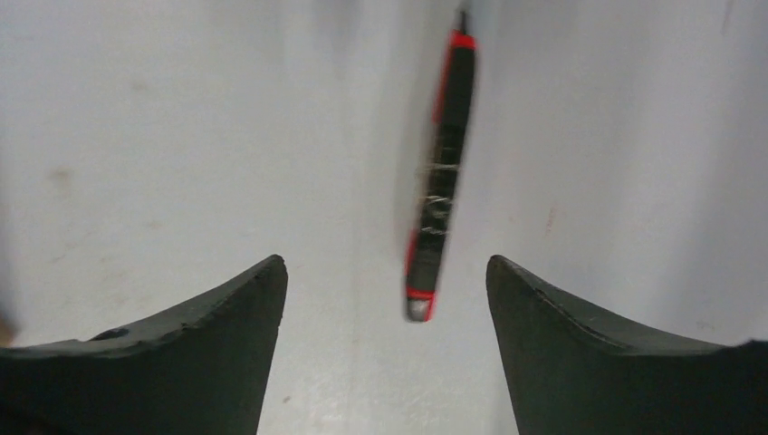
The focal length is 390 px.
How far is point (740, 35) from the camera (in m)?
0.210
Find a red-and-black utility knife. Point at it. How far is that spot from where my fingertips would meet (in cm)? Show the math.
Where the fingertips would meet: pixel (385, 265), depth ≈ 14.9 cm
Red-and-black utility knife: pixel (456, 81), depth ≈ 18.5 cm
Ahead = object depth - fingertip depth = 18.5 - 14.9 = 3.6 cm
Right of the fingertips ≈ 3.4 cm
Down from the fingertips ≈ -8.3 cm
Total distance = sqrt(ahead^2 + right^2 + down^2) = sqrt(3.6^2 + 3.4^2 + (-8.3)^2) = 9.7 cm
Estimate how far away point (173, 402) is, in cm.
7.3
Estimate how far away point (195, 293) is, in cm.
23.8
